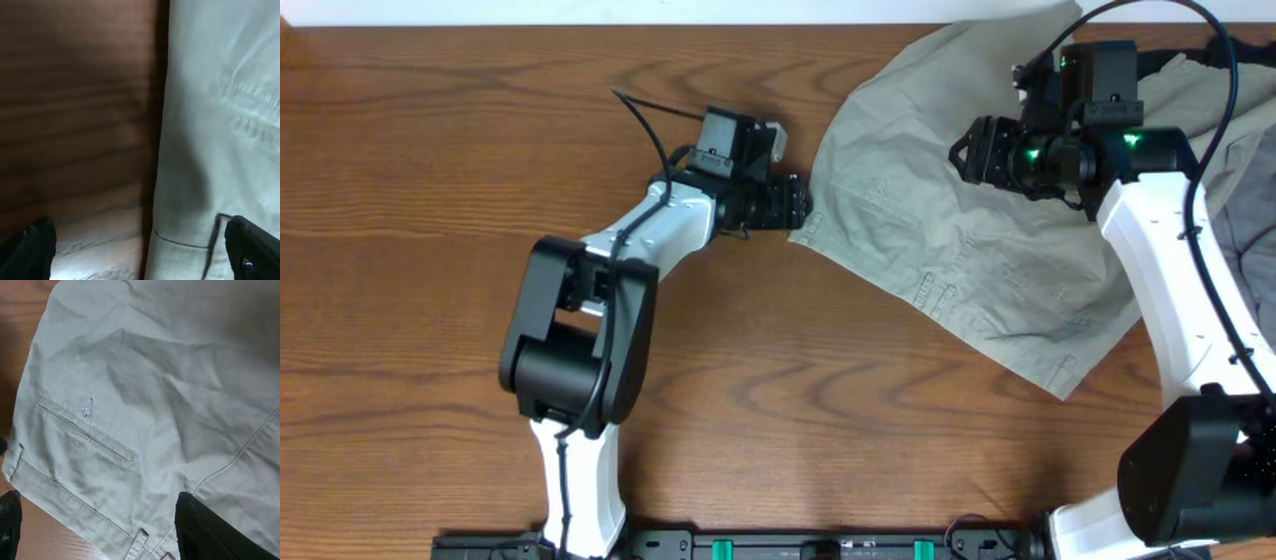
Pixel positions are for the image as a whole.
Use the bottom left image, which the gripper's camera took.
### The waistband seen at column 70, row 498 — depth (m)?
It's 0.293 m away.

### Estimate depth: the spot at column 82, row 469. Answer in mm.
It's 290 mm away.

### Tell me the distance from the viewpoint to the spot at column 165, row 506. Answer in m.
I'd say 0.267 m.

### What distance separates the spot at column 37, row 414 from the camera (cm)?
Estimated at 30.9 cm.

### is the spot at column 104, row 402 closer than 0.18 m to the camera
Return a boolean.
false

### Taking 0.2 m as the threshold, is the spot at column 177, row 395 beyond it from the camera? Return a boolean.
true

